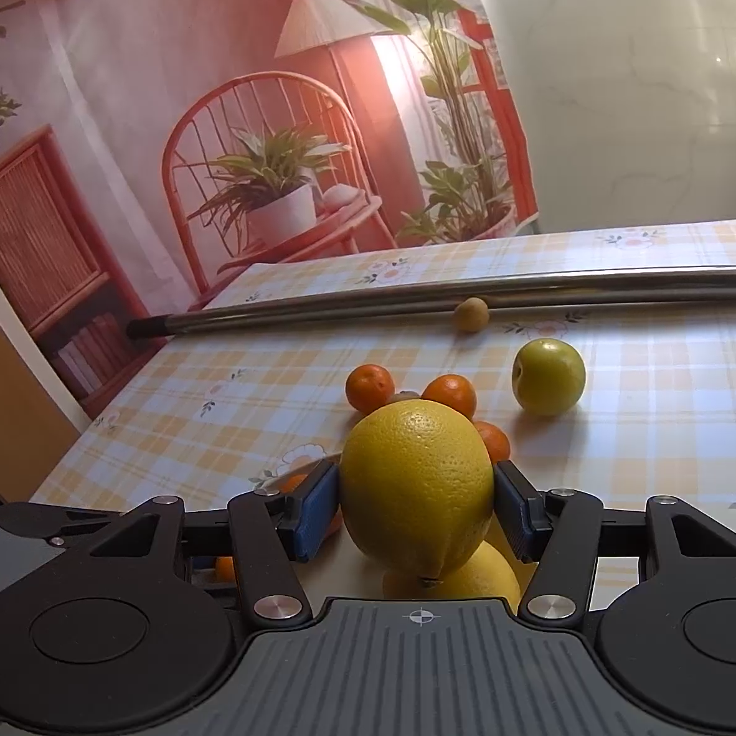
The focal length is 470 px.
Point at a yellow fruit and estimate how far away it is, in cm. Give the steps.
Location: (414, 461)
Edges: (340, 489), (492, 489)
Size in pixels = 492 - 340 = 152 px
True size ≈ 4.3 cm
Distance from the camera = focal length · true size / size in pixels = 470 · 4.3 / 152 = 13.3 cm
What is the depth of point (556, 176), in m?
1.285
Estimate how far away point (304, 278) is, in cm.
59.9
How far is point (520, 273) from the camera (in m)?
0.436
